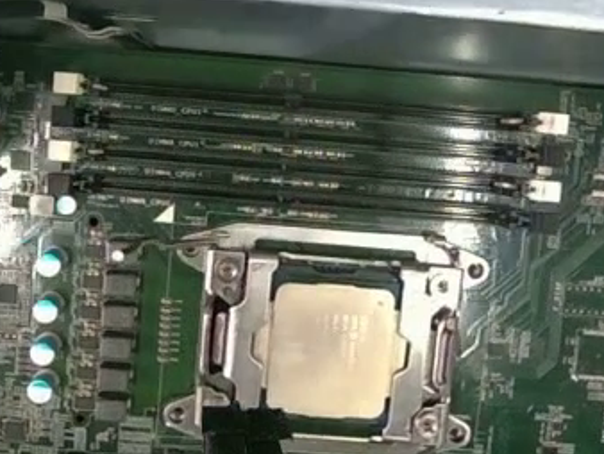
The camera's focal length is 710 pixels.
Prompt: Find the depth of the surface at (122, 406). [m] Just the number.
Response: 0.233

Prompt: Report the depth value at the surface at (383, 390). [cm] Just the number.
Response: 24.4

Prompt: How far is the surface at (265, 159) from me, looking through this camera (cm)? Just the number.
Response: 23.3

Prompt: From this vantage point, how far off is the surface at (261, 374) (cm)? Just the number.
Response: 23.7

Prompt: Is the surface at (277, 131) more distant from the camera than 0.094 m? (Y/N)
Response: Y

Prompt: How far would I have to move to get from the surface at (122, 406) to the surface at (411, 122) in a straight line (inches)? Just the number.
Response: 5.3

